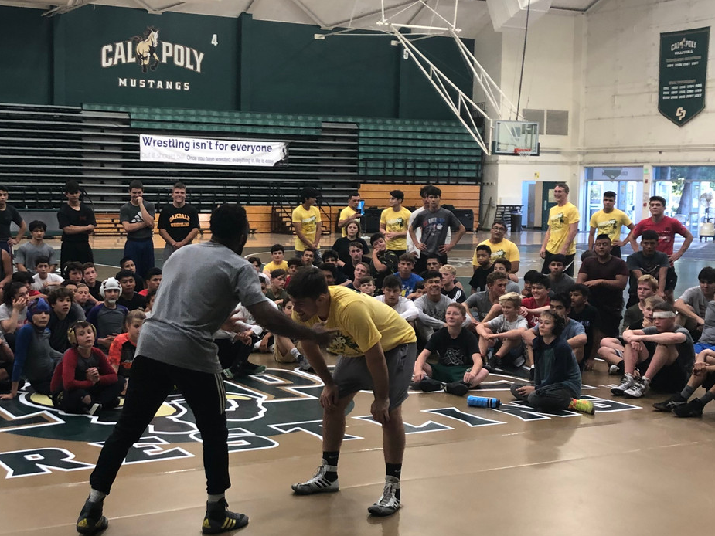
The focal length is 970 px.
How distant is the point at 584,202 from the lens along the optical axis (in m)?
31.4

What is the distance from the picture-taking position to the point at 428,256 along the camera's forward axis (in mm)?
11603

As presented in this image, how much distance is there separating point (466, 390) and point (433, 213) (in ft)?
12.9

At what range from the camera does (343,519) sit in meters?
5.20

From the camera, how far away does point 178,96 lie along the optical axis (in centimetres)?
2517

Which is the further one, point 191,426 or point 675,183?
point 675,183

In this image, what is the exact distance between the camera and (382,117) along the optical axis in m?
28.7

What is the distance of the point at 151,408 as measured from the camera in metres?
4.67

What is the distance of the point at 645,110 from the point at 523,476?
24.9 metres

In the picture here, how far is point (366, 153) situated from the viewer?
1087 inches

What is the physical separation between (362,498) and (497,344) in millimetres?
4390

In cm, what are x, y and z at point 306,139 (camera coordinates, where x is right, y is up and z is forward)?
(-142, 352, 2658)

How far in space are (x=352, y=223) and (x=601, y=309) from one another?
10.9ft

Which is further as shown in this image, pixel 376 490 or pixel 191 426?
pixel 191 426

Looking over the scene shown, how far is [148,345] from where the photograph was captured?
4.61 metres

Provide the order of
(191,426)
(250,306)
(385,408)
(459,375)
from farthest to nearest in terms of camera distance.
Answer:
(459,375) > (191,426) > (385,408) > (250,306)

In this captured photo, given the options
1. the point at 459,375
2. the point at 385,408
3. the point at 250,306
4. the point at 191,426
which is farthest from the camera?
the point at 459,375

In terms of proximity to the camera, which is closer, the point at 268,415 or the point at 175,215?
the point at 268,415

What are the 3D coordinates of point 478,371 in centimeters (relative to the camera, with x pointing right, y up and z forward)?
(103, -91, 871)

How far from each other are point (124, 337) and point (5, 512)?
3.00 m

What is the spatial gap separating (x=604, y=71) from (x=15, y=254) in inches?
910

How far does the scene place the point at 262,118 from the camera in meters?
25.7

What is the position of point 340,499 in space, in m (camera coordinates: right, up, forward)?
(-0.10, -1.31, 5.54)
